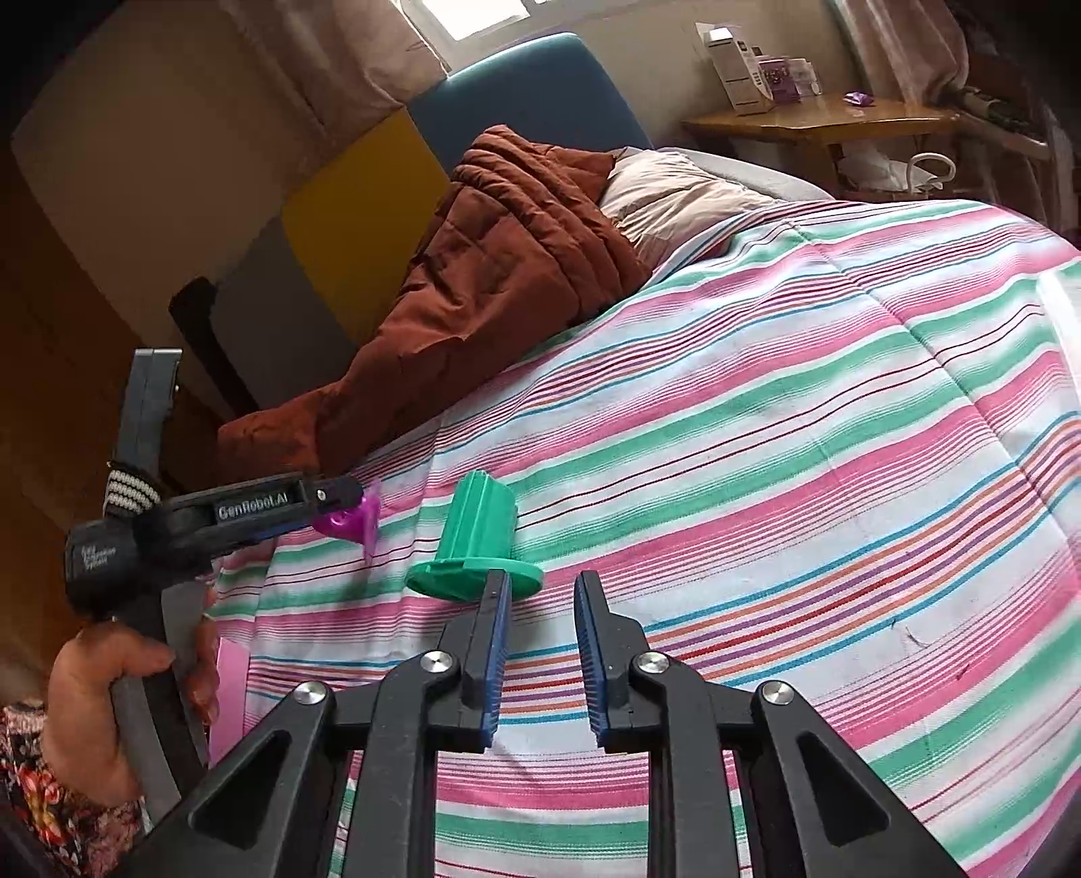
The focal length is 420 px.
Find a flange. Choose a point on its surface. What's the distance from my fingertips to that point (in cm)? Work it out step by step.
Where the fingertips would meet: pixel (541, 587), depth ≈ 12.9 cm
Flange: pixel (475, 540), depth ≈ 18.6 cm
Ahead = object depth - fingertip depth = 18.6 - 12.9 = 5.7 cm
Right of the fingertips ≈ -2.9 cm
Down from the fingertips ≈ -0.6 cm
Straight-line distance = √(ahead² + right² + down²) = √(5.7² + (-2.9)² + (-0.6)²) = 6.4 cm
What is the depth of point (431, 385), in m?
0.315
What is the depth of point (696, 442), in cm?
19.6
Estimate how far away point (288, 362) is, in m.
0.864
